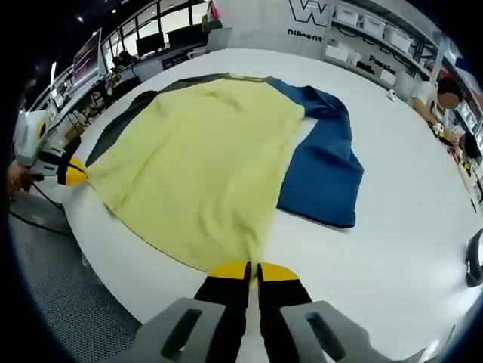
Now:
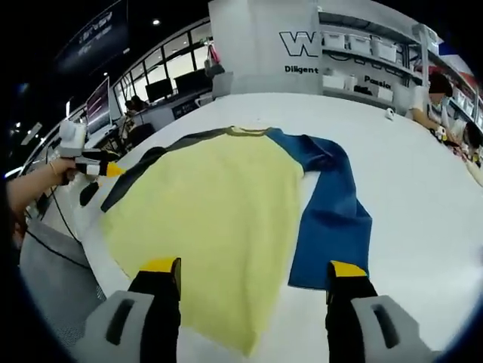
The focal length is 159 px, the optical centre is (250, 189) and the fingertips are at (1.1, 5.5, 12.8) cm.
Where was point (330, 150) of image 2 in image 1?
[332, 104]
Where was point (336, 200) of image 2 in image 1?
[331, 141]
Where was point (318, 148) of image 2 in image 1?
[321, 99]
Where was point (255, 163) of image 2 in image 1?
[255, 104]
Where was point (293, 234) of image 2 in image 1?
[286, 162]
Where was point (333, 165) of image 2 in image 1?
[333, 117]
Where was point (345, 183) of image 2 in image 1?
[342, 131]
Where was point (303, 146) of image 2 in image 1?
[305, 95]
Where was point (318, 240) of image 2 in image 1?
[309, 173]
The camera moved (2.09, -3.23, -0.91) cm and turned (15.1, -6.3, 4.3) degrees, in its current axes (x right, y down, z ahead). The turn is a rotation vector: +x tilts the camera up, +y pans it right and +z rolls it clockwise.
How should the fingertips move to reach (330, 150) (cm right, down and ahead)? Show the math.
In image 1: (332, 104)
Lens distortion: too large to triangulate
Estimated depth ≈ 25.2 cm
Right of the camera ≈ 14.0 cm
Down from the camera ≈ -6.8 cm
From the fingertips = (right, down, depth) - fingertips = (14.0, -6.8, 25.2) - (1.1, 5.5, 12.8) = (12.9, -12.3, 12.4) cm
Between the fingers? no
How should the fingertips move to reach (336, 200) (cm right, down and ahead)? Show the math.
In image 1: (331, 141)
Lens distortion: too large to triangulate
Estimated depth ≈ 20.1 cm
Right of the camera ≈ 12.0 cm
Down from the camera ≈ 1.5 cm
From the fingertips = (right, down, depth) - fingertips = (12.0, 1.5, 20.1) - (1.1, 5.5, 12.8) = (10.9, -4.0, 7.3) cm
Between the fingers? no
